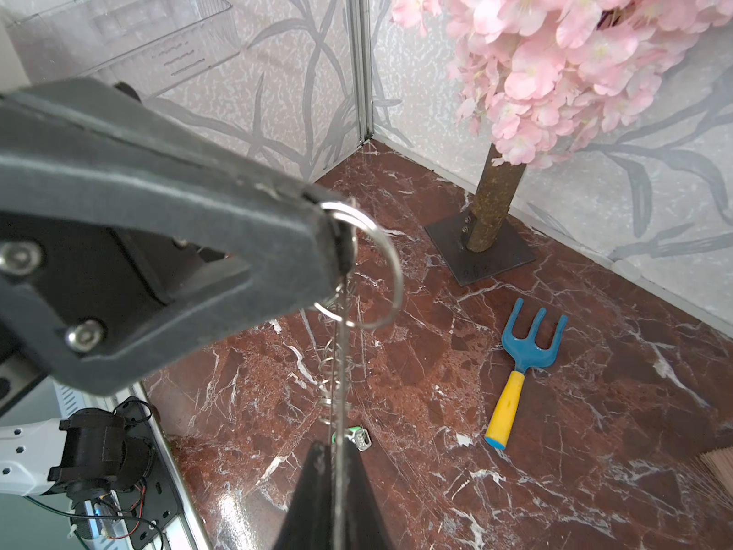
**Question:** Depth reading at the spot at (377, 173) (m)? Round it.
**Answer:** about 0.73 m

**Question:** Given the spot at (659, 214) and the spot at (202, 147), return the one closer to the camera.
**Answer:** the spot at (202, 147)

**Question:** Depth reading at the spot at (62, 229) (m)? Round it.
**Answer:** about 0.06 m

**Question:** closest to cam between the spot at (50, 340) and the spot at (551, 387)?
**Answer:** the spot at (50, 340)

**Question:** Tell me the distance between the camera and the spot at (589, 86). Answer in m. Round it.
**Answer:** about 0.28 m

